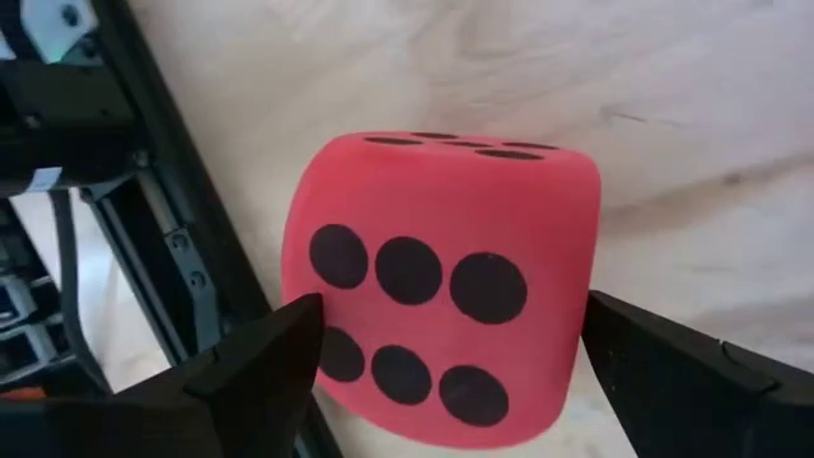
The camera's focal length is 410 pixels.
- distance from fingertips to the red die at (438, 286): 14 millimeters
